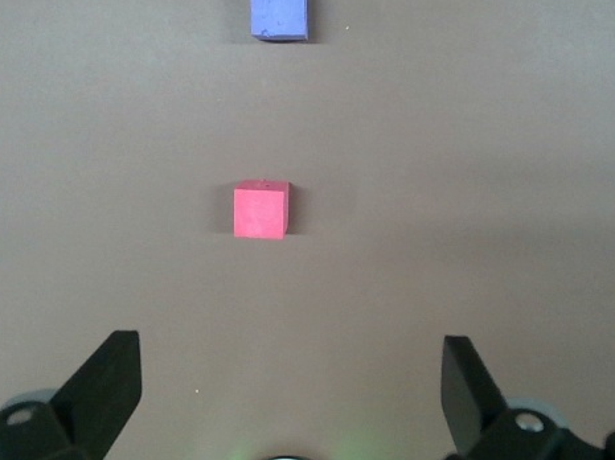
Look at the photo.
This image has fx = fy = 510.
> Measure the gap from the fingertips to the pinkish-red cube.
a) 205 mm
b) 94 mm
c) 449 mm
c)
